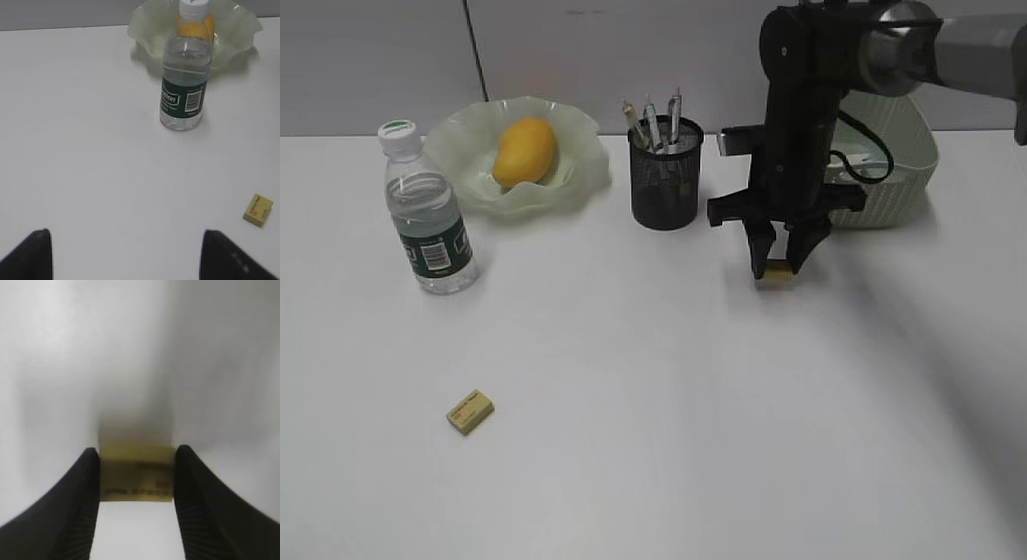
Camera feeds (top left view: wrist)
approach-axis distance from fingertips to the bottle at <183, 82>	0.340 meters.
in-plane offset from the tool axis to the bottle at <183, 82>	0.076 meters to the right, 0.009 meters up.
